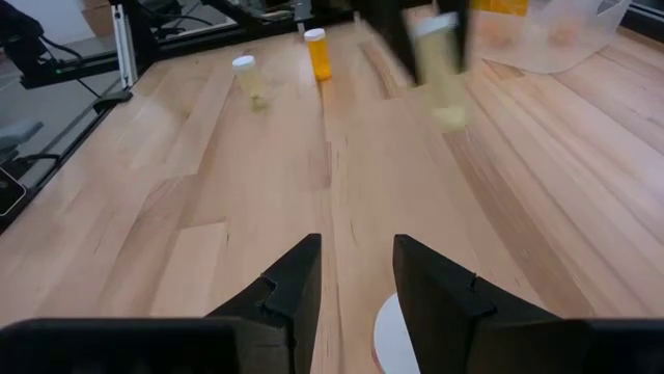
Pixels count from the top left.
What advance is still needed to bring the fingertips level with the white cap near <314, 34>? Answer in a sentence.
Along where the gripper points, the separation between its tips and the white cap near <314, 34> is 0.367 m.

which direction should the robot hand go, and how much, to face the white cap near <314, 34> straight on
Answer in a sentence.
For a straight-on approach to the white cap near <314, 34>, shift the end effector 0.032 m left and 0.087 m up.

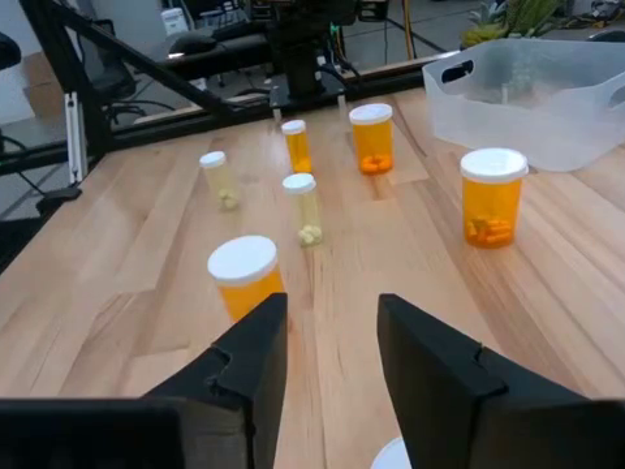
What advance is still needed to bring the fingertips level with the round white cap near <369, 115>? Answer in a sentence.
Along where the gripper points, the separation between its tips and the round white cap near <369, 115> is 0.359 m.

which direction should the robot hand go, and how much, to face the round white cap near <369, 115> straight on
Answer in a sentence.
For a straight-on approach to the round white cap near <369, 115>, shift the end effector 0.061 m right and 0.019 m up.

